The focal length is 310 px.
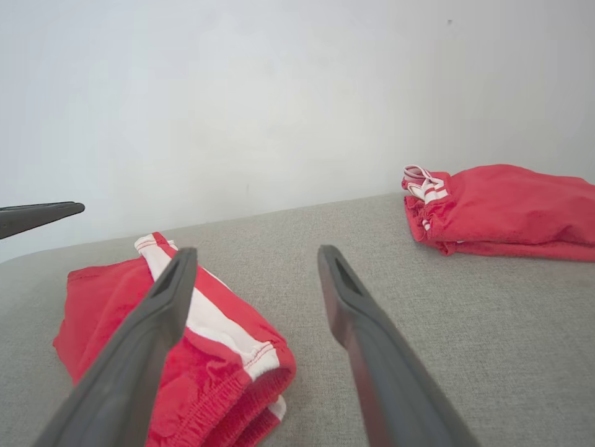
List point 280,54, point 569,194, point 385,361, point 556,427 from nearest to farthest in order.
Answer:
point 385,361 → point 556,427 → point 569,194 → point 280,54

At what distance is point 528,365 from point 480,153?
1.583ft

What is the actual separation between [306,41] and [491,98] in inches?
12.76

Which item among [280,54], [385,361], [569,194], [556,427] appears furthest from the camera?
[280,54]

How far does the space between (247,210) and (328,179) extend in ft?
0.616

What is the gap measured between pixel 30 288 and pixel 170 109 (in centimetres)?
39.9

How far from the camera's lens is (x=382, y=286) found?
0.917ft

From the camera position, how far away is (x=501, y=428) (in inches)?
6.72

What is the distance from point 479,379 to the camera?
0.196 meters

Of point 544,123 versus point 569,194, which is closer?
point 569,194

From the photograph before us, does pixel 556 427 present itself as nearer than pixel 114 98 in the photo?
Yes

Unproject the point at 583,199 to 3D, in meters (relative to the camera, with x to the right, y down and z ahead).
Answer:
(0.266, -0.022, 0.302)

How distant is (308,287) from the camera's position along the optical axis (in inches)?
11.55

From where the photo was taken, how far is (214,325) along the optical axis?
211mm

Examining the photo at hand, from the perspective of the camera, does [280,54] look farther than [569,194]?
Yes

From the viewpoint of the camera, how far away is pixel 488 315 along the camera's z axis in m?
0.236

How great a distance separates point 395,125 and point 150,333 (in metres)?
0.588

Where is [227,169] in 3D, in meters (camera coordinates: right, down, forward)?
(-0.147, -0.112, 0.640)

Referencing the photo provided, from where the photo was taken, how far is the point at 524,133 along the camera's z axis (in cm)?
57.0

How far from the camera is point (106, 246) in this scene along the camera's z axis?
481 millimetres

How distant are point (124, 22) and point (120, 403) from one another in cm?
67.9

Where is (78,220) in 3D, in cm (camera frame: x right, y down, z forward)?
(-55.1, -1.1, 71.8)

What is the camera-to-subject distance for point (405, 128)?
58.1 cm
